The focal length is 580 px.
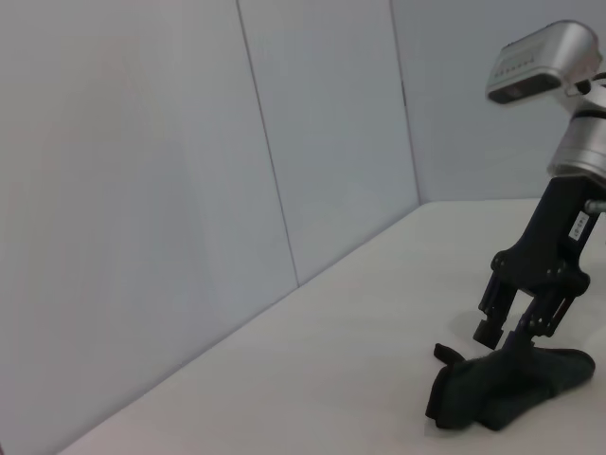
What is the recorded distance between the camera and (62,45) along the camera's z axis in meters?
0.52

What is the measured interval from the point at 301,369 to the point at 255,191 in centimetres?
24.1

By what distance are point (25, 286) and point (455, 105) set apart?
73.3cm

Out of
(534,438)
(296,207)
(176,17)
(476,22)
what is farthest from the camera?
(476,22)

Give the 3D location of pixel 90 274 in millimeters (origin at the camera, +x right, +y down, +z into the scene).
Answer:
(-194, 42, 545)

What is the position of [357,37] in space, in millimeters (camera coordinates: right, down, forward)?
(94, -298, 896)

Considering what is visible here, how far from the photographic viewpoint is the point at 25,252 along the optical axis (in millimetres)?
497

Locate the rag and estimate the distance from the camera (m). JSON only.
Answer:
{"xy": [502, 391], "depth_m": 0.423}

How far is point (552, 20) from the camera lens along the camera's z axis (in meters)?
0.84

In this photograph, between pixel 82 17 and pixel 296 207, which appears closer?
pixel 82 17

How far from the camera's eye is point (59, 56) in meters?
0.52

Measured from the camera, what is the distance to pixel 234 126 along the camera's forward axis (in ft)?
2.26

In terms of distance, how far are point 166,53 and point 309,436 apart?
1.335 feet

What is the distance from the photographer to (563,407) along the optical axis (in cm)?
44.4

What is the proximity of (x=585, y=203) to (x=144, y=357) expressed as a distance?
0.43 meters

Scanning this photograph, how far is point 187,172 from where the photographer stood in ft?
2.08

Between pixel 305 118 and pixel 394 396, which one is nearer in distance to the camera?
pixel 394 396

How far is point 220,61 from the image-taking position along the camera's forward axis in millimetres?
670
